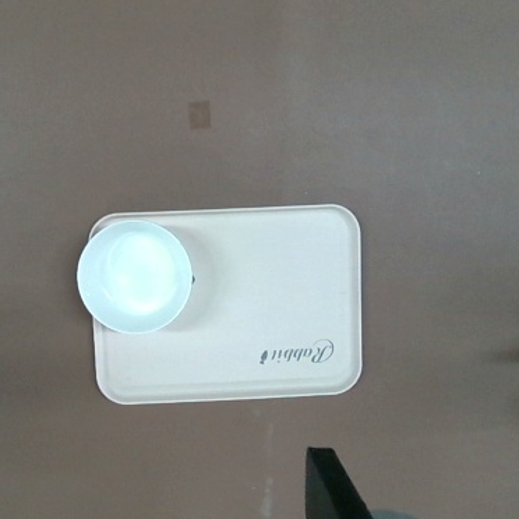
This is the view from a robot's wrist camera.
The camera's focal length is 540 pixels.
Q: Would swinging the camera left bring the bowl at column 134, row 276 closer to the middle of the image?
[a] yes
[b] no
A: a
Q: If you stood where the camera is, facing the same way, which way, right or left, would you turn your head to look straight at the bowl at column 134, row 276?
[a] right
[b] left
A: b
